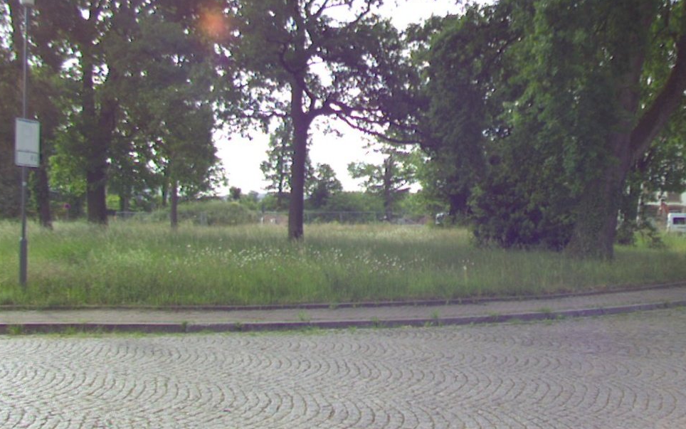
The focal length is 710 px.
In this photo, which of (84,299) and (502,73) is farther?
(502,73)

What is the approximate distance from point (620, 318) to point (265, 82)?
43.3 feet

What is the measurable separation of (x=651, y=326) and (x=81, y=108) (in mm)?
38911

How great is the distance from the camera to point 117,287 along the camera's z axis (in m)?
11.9

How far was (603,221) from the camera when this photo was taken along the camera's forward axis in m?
19.2

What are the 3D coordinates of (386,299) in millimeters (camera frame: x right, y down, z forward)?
(744, 1406, 12052)

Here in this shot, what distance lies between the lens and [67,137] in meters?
38.2

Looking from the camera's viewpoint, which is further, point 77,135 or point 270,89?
point 77,135

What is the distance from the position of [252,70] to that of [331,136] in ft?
28.1

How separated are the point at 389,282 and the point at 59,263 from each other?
5.81 meters

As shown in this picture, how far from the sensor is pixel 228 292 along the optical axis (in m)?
12.0

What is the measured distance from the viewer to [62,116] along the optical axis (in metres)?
37.0

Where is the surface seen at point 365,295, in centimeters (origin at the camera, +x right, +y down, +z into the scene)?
(41, 134, 1213)

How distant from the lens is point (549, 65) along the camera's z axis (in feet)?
40.1

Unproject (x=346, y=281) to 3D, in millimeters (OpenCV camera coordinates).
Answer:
(70, 1124, 12387)

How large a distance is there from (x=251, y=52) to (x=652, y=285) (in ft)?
48.0

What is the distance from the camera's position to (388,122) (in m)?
27.7

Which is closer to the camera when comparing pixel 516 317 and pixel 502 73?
pixel 516 317

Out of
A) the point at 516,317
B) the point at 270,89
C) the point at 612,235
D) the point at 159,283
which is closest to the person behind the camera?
the point at 516,317

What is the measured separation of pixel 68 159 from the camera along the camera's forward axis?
37.6m

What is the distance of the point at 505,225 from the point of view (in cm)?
2656

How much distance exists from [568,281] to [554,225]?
462 inches

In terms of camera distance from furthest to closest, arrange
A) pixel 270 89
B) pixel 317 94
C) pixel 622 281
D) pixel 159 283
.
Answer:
pixel 317 94
pixel 270 89
pixel 622 281
pixel 159 283
